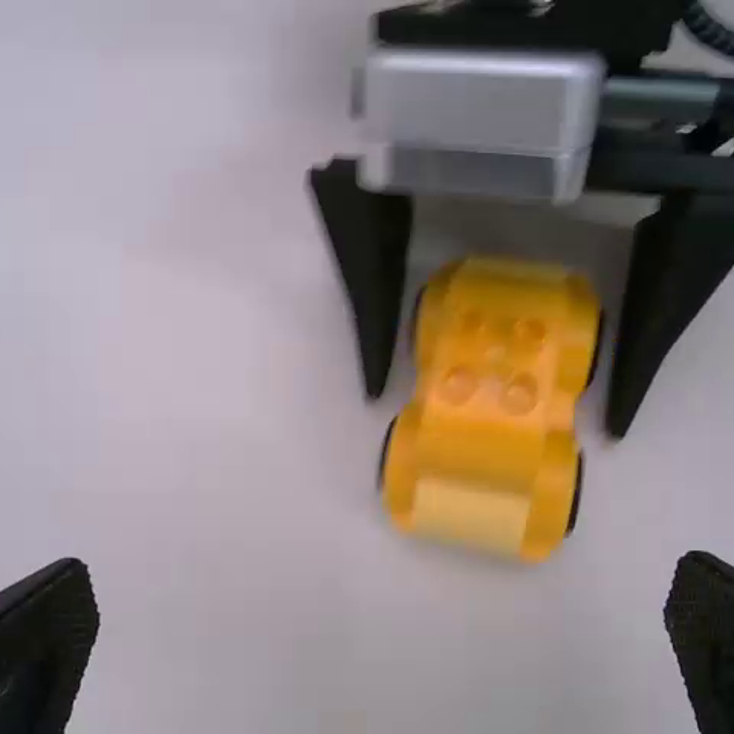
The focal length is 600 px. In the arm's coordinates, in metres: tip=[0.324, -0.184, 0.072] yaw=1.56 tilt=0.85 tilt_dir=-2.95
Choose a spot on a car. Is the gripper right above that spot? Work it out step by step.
Car: at (480, 457)
Going straight down, the gripper lands at: (455, 595)
Offset right in the image: about 0.014 m
Offset up in the image: about 0.035 m
Image right, in the arm's axes = (cos(yaw), sin(yaw)) = (cos(1.56), sin(1.56)) = (0.011, 1.000)
Image up, in the arm's axes = (-sin(yaw), cos(yaw)) = (-1.000, 0.011)
Move = offset right * image right + offset up * image up = 0.014 * (0.011, 1.000) + 0.035 * (-1.000, 0.011) = (-0.035, 0.014) m
Goal = tip + move = (0.324, -0.184) + (-0.035, 0.014) = (0.289, -0.170) m
Length of the move = sqrt((-0.035)^2 + 0.014^2) = 0.038 m
Lined up (within 0.02 m)? 0.038 >= 0.02, so no
